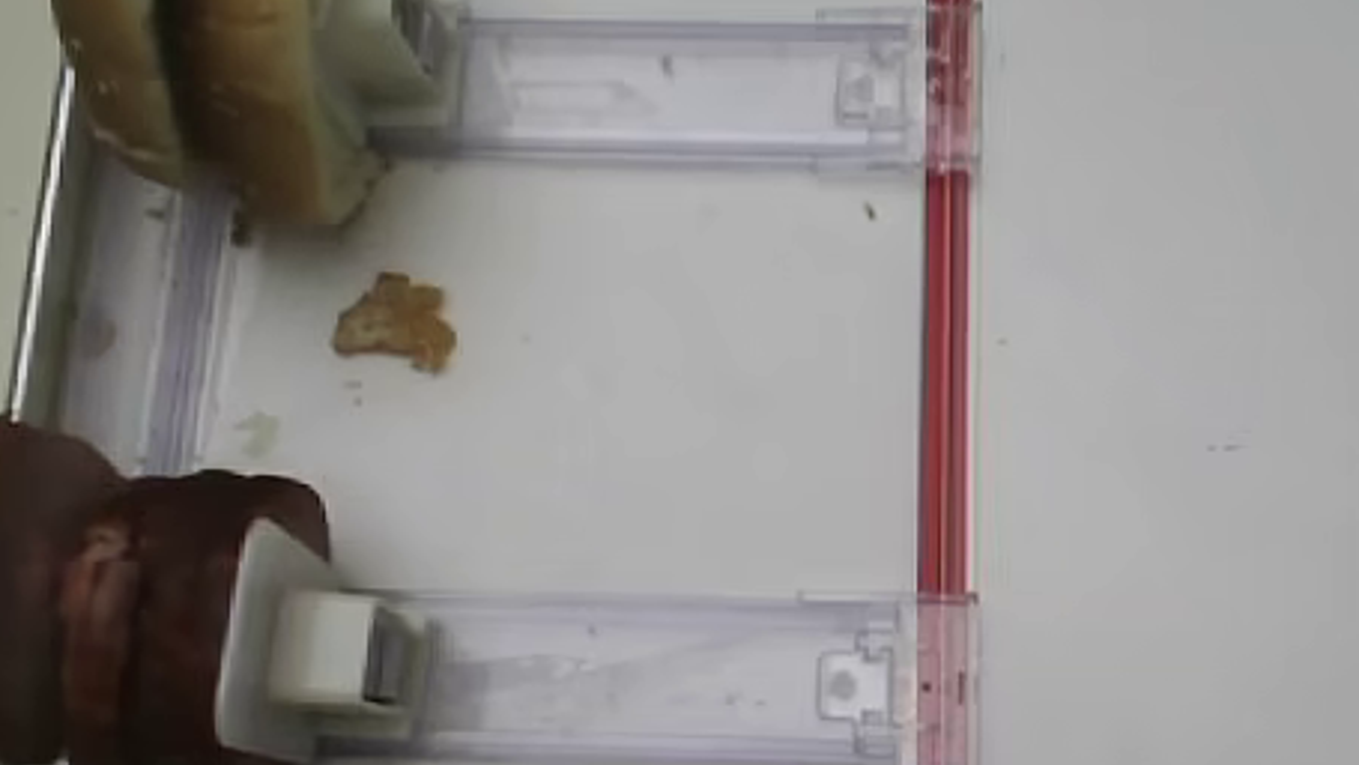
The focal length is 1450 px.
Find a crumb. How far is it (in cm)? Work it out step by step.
Position in the image: (392, 318)
Edges: (347, 310), (453, 330)
Size in the image = sqrt((453 - 347)**2 + (330 - 310)**2) = 108 px
Physical size ~ 2.3 cm
Distance = focal length * physical size / size in the image = 1450 * 2.3 / 108 = 30.9 cm
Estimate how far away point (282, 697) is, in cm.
25.4
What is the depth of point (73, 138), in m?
0.308
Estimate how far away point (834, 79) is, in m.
0.327
